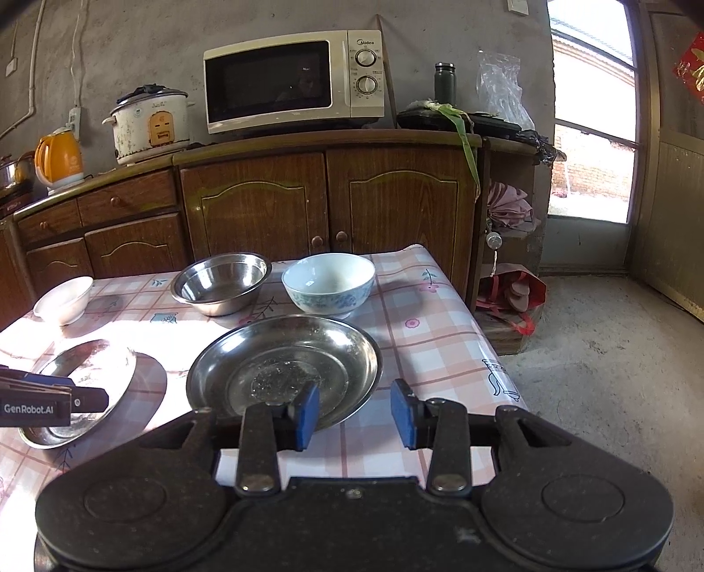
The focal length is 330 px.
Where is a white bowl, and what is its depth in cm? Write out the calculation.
Location: (319, 273)
Opposite edges: (282, 279), (371, 287)
Apparent size = √((371 - 282)² + (287 - 279)²) = 89 px
Real size ≈ 12.7 cm
Distance from the camera = focal length × real size / apparent size = 330 × 12.7 / 89 = 47.1 cm
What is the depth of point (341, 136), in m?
0.681
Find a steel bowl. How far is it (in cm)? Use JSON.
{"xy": [218, 284], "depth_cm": 54.0}
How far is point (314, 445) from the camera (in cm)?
28.2
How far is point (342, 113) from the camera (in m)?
0.716
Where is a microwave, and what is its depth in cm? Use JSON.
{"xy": [316, 76], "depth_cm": 66.4}
